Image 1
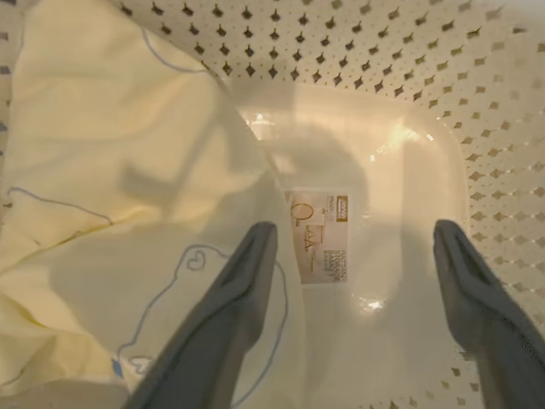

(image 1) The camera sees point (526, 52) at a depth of 126 mm.
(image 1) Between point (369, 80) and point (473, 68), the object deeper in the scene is point (369, 80).
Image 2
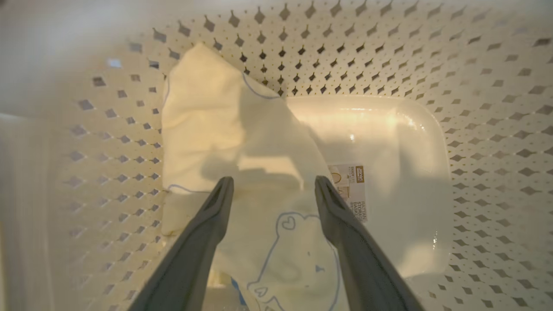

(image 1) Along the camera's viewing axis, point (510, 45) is 130 mm out.
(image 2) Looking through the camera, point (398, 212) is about 208 mm away.
